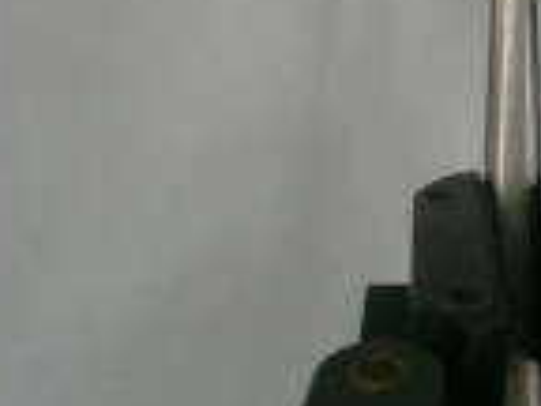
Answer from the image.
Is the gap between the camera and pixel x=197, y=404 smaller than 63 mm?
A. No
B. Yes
A
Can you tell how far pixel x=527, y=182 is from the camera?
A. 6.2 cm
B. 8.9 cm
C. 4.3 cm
B
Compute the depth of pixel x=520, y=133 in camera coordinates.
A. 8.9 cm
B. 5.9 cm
A
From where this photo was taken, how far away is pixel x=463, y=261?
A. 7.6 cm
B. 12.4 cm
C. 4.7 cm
A
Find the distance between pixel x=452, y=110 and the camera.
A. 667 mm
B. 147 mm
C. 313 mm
B
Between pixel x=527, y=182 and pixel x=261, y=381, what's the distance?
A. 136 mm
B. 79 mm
B
